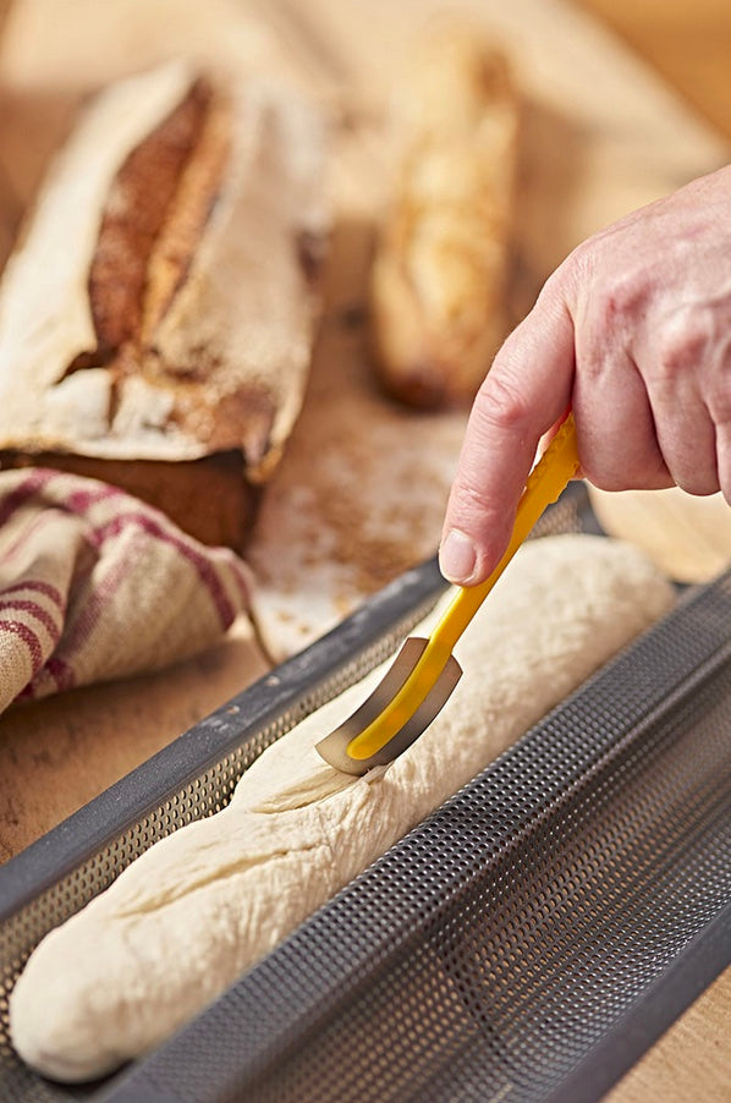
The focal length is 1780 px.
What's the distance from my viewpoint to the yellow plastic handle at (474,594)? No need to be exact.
19 in, roughly.
